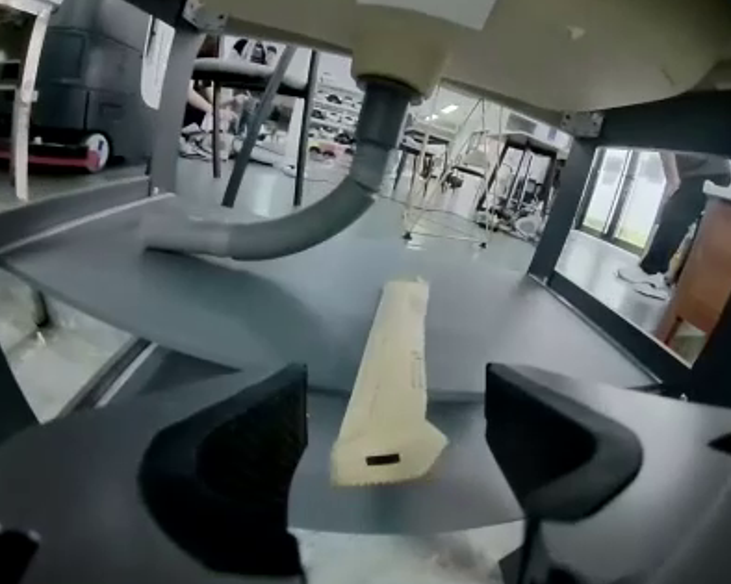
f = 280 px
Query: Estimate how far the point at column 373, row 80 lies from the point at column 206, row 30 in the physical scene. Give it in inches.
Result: Just about 13.4 in.
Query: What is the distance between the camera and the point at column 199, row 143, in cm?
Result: Looks like 147.1 cm.
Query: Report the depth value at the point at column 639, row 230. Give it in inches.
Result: Depth: 114.9 in.
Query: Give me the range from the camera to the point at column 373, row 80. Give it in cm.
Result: The depth is 16.7 cm.
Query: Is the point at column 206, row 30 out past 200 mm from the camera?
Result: Yep.
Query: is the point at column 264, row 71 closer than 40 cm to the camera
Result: Nope.
